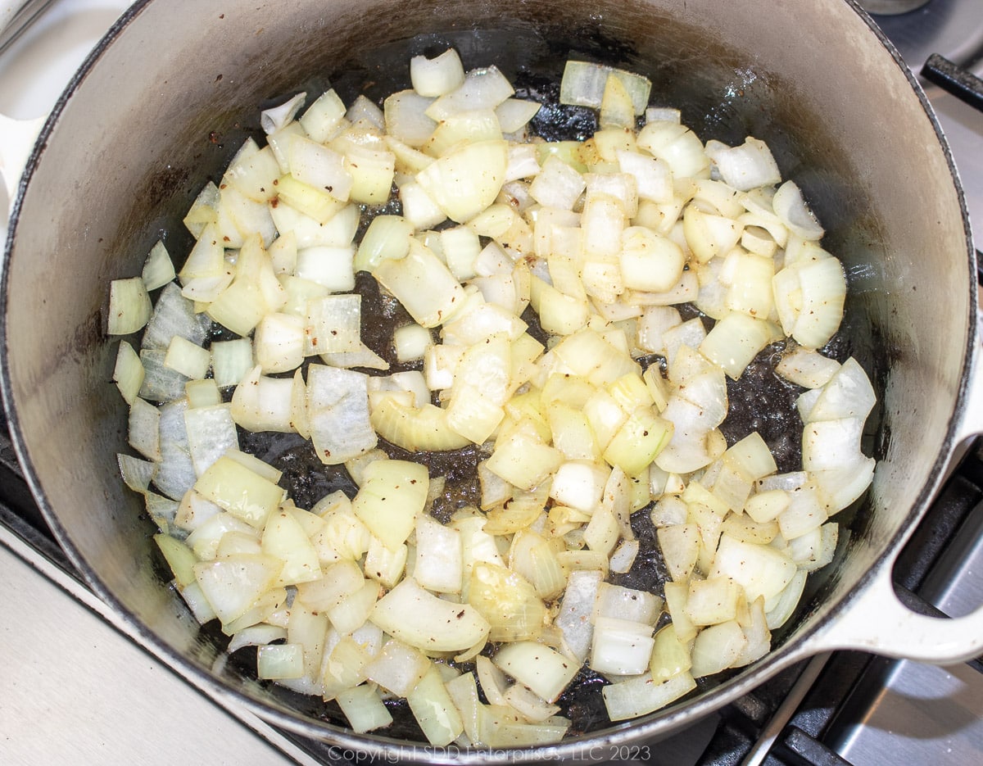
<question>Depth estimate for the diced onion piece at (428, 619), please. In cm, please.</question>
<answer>Roughly 36.7 cm from the viewpoint.</answer>
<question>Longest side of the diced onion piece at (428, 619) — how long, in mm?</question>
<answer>Maybe 32 mm.</answer>
